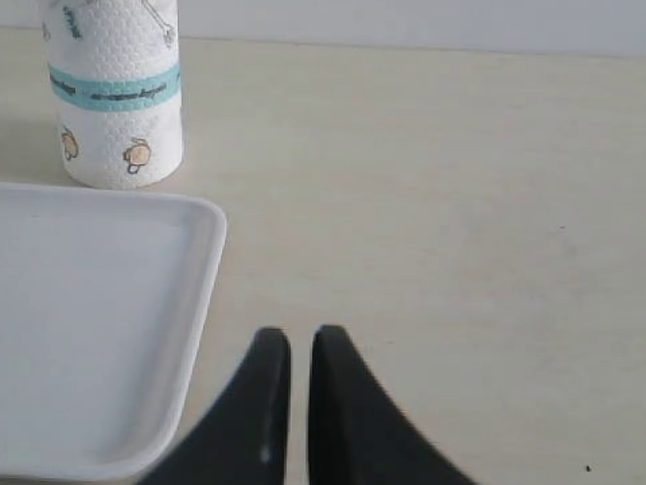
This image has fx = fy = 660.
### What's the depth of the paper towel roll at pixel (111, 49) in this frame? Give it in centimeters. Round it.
38 centimeters

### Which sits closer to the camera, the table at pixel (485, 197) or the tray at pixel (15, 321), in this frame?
the tray

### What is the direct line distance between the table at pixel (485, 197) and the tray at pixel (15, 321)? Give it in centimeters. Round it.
30 centimeters

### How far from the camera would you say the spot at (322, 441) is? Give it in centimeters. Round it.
10 centimeters

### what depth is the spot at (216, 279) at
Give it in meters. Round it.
0.38 meters

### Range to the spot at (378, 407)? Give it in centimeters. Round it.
9 centimeters

